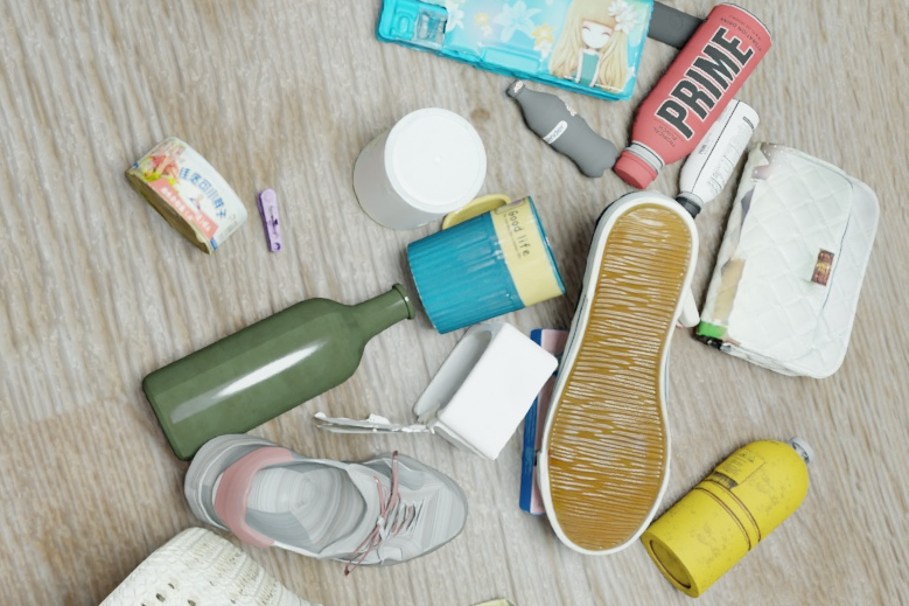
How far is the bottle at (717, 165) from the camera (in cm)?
96.3
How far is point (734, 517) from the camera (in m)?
0.890
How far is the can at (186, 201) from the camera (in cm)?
79.2
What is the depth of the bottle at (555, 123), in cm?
92.0
